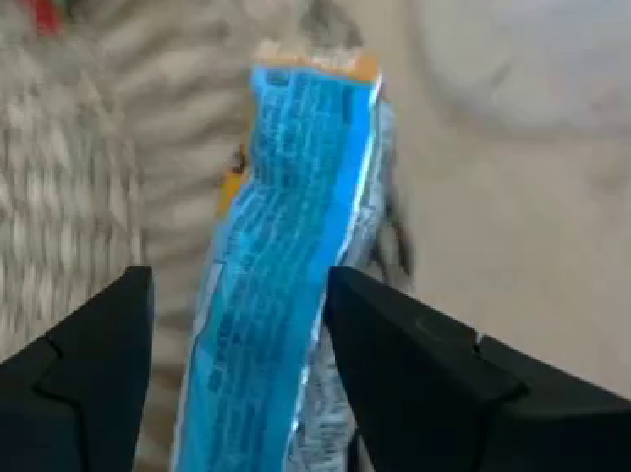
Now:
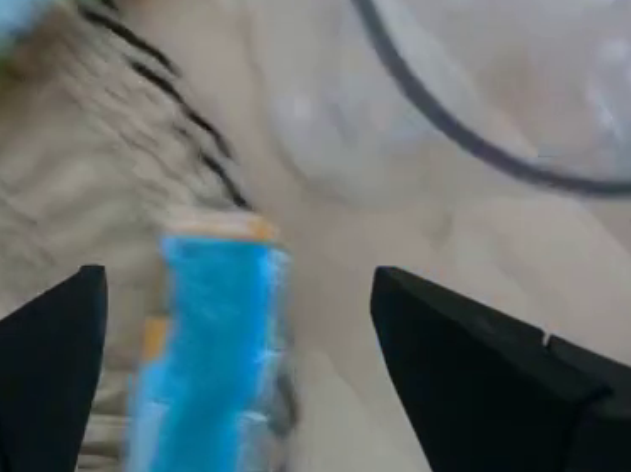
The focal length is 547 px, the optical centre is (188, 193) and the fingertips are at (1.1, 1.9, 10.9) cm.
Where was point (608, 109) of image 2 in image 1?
out of view
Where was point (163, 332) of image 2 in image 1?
[240, 186]
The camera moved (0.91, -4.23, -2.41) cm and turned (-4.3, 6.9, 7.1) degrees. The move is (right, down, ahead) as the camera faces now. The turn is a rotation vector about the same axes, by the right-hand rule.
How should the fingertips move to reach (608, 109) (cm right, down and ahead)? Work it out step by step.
In image 1: out of view, so can't triangulate
Estimated depth ≈ 17.5 cm
Right of the camera ≈ 13.6 cm
Down from the camera ≈ -2.7 cm
From the fingertips = (right, down, depth) - fingertips = (13.6, -2.7, 17.5) - (1.1, 1.9, 10.9) = (12.5, -4.6, 6.6) cm
Between the fingers? no
